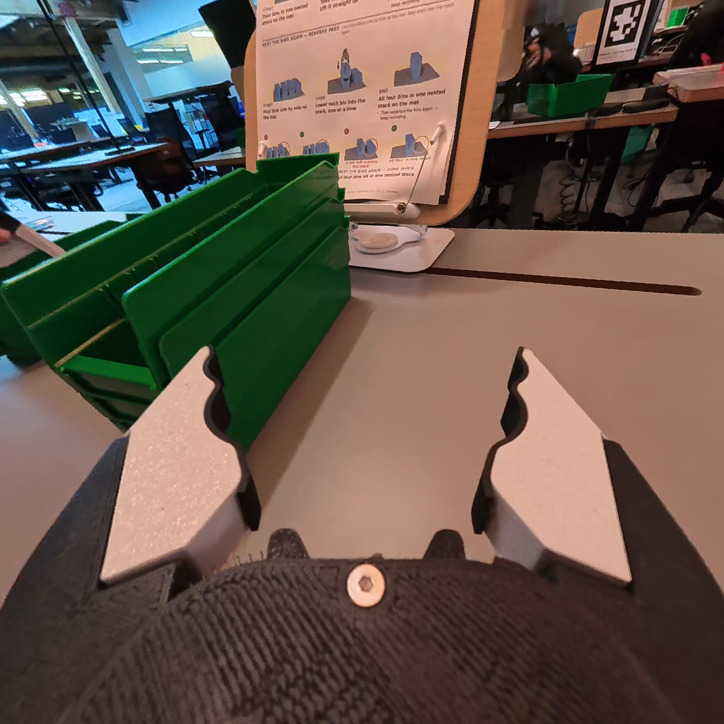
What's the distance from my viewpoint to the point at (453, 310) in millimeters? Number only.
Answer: 381
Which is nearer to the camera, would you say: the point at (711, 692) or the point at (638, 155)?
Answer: point at (711, 692)
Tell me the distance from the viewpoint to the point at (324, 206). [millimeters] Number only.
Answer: 319
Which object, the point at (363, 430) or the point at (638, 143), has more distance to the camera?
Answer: point at (638, 143)
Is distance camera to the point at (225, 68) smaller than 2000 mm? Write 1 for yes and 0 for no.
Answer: 0
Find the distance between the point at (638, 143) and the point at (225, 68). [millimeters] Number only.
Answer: 5772
